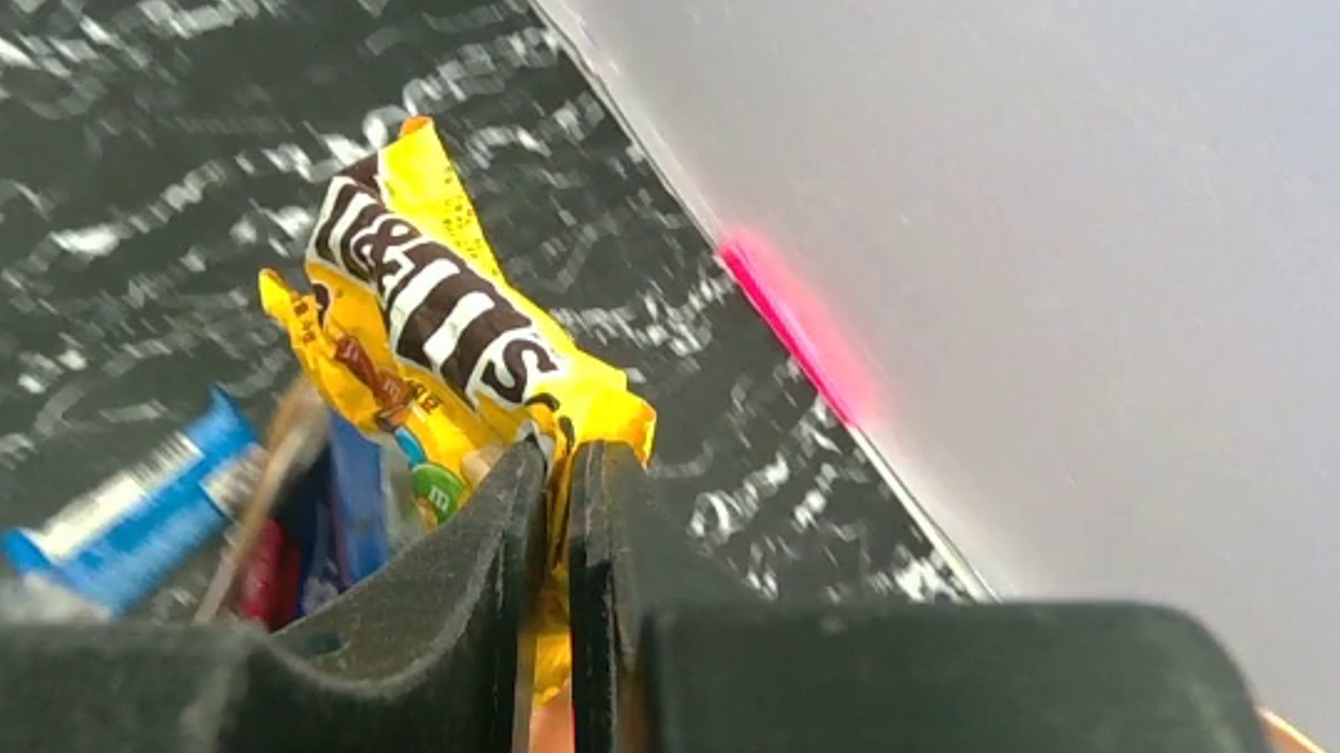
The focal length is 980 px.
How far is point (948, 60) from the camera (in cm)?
55.4
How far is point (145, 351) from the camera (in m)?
0.514
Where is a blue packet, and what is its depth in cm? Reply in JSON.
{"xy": [115, 543], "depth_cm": 45.6}
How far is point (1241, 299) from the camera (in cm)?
50.7
